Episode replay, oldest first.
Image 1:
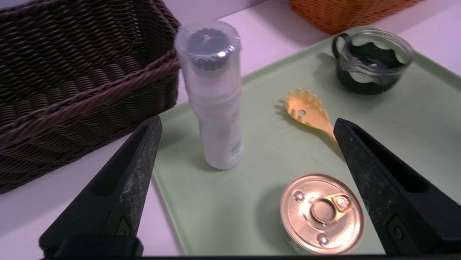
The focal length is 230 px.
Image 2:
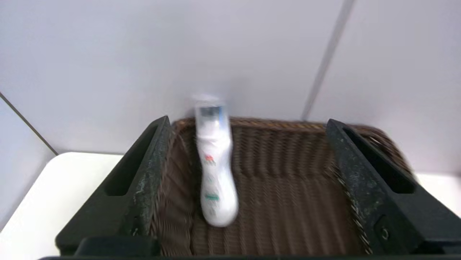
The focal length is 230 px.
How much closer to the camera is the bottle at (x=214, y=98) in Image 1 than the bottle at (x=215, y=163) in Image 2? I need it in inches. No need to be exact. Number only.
5
